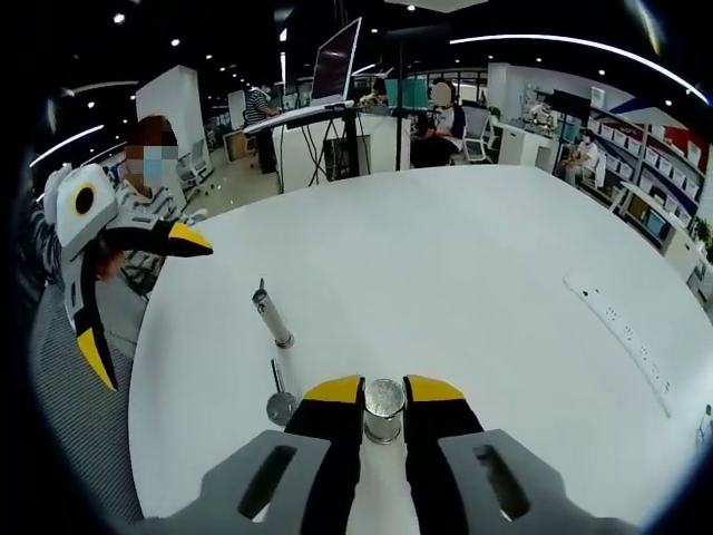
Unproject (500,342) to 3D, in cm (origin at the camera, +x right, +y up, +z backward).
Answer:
(12.2, -6.6, -19.1)

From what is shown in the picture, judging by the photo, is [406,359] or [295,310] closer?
[406,359]

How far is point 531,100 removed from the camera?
10.297 ft

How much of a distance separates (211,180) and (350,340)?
4.40 metres

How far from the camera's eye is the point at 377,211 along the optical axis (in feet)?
1.26

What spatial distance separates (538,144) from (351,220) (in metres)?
3.56

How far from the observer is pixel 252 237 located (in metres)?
0.34

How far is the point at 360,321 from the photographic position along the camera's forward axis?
220 mm

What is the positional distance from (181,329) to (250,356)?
11.5 cm

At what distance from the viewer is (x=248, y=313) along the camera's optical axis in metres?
0.23

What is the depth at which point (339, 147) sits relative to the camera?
2.02 m

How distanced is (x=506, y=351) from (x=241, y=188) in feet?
10.81

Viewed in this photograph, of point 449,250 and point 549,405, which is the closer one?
point 549,405

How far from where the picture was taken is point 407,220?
359 mm

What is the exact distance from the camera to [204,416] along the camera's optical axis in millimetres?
138

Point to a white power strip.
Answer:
(624, 323)

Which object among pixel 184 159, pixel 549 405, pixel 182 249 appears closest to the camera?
pixel 549 405

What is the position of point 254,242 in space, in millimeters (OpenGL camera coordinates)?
(-179, 46, -330)
